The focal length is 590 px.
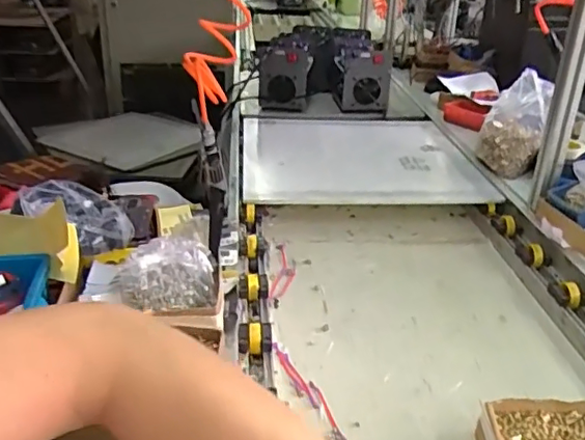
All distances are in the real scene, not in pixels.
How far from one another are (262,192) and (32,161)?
1159 mm

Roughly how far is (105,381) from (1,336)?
5.5 cm

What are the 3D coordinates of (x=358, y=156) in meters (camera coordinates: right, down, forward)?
(0.178, -0.173, 1.606)

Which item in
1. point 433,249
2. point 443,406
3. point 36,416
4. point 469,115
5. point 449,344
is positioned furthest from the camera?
point 469,115

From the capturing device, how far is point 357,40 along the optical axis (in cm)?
209.0

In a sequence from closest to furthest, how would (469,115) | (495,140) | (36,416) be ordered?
1. (36,416)
2. (495,140)
3. (469,115)

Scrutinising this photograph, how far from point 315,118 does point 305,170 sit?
1.481ft

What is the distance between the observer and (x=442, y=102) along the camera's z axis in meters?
1.925

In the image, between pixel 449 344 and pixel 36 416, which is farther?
pixel 449 344

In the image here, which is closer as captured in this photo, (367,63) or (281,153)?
(281,153)

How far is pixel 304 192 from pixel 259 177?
150mm

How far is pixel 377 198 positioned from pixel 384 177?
8.9cm

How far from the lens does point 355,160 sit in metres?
1.584

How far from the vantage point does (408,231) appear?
4.398ft

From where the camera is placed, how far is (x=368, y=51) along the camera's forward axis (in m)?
1.900

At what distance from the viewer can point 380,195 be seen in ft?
4.597

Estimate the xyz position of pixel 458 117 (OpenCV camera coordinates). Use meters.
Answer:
(0.514, -0.315, 1.831)

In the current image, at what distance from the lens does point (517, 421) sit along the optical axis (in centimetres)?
78.3

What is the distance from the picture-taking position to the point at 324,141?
5.627ft

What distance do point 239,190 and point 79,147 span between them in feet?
5.369

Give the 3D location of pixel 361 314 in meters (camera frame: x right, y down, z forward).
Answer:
(0.125, 0.172, 1.073)

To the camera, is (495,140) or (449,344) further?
(495,140)

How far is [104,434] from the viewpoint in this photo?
67.0cm
